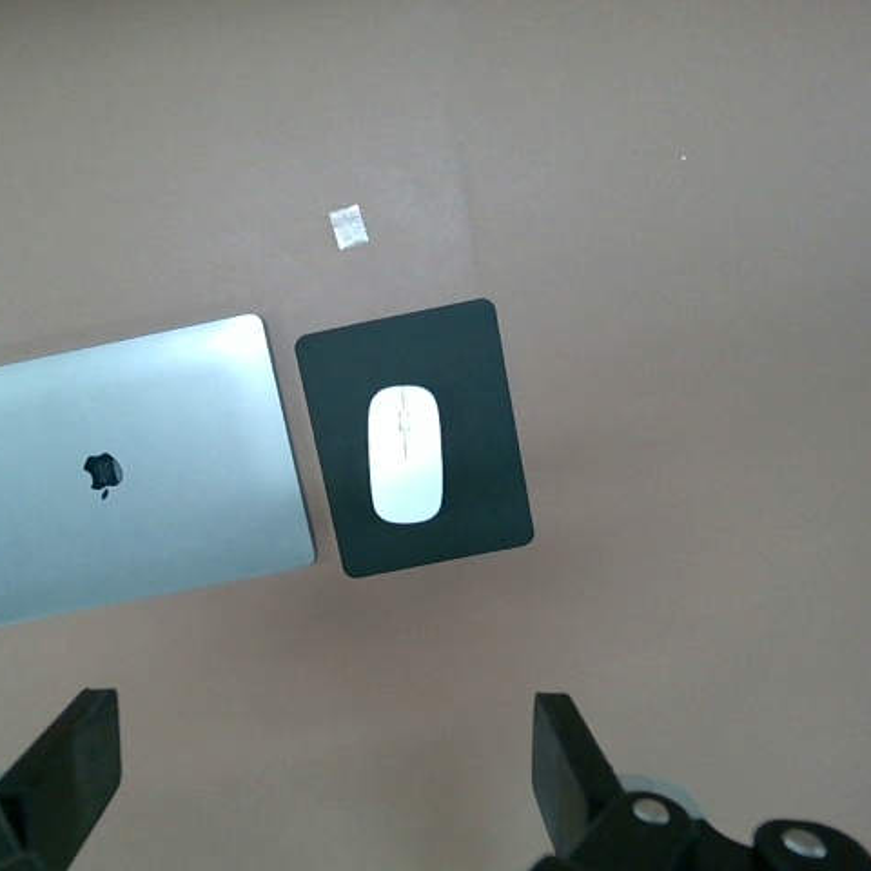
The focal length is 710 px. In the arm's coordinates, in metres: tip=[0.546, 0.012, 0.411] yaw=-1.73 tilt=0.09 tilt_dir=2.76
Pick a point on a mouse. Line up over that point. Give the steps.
Mouse: at (405, 440)
Where the gripper would land: (369, 428)
Gap right in the picture ≈ 0.029 m
Gap up in the picture ≈ -0.009 m
Picture right, in the arm's axes = (cos(yaw), sin(yaw)) = (cos(-1.73), sin(-1.73)) = (-0.159, -0.987)
Picture up, in the arm's axes = (-sin(yaw), cos(yaw)) = (0.987, -0.159)
Move = gap right × picture right + gap up × picture up = 0.029 × (-0.159, -0.987) + (-0.009) × (0.987, -0.159) = (-0.013, -0.027) m
Goal = tip + move = (0.546, 0.012) + (-0.013, -0.027) = (0.533, -0.015) m
Distance to move = √((-0.013)² + (-0.027)²) = 0.030 m
Lined up already (within 0.02 m)? 0.030 ≥ 0.02, so no
